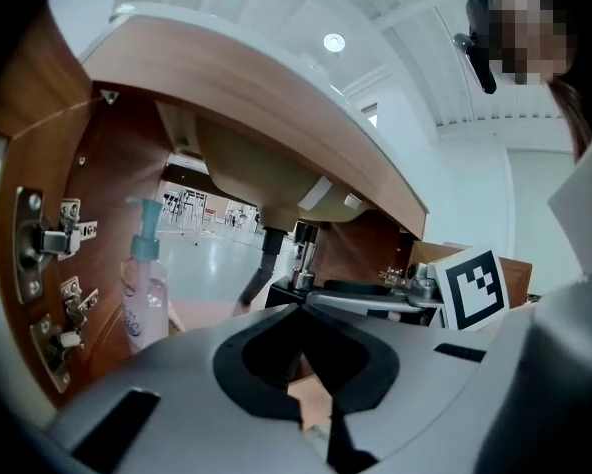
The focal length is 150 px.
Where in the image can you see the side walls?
[112, 181]

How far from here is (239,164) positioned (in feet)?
0.578

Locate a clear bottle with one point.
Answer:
(146, 296)

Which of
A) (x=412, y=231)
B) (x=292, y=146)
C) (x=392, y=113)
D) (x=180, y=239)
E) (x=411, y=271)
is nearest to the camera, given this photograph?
(x=292, y=146)

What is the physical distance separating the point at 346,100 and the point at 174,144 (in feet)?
1.222

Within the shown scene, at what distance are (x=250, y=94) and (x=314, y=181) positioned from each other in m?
0.148

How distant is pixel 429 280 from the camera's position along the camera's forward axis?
12.0 centimetres

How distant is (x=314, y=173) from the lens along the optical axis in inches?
8.03

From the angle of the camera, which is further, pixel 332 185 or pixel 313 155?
pixel 332 185

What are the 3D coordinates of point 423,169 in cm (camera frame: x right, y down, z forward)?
(203.0, -105.9, 184.1)

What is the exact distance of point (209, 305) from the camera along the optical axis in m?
0.287

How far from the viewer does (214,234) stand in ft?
6.797

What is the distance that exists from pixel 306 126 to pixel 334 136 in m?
0.031

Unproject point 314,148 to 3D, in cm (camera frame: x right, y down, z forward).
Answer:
(1.5, -7.0, 10.9)

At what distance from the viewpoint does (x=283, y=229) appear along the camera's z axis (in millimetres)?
284

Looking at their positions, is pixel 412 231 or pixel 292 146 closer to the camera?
pixel 292 146

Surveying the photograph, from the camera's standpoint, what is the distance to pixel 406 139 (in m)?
2.084

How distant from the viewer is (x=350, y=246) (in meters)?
0.477

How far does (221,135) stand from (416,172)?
2.874 meters
